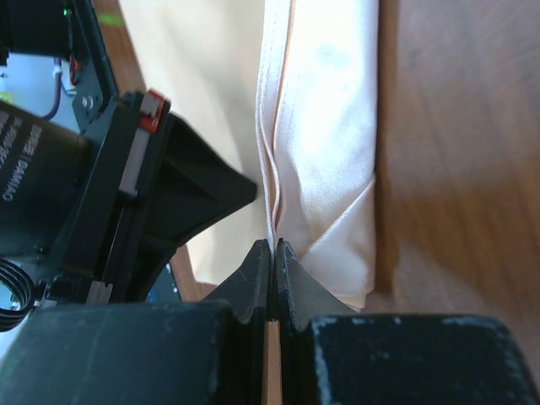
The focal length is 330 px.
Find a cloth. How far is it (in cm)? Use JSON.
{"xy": [315, 105], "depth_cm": 15.3}
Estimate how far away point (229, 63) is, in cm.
20.6
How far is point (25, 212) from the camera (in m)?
0.110
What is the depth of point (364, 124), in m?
0.150
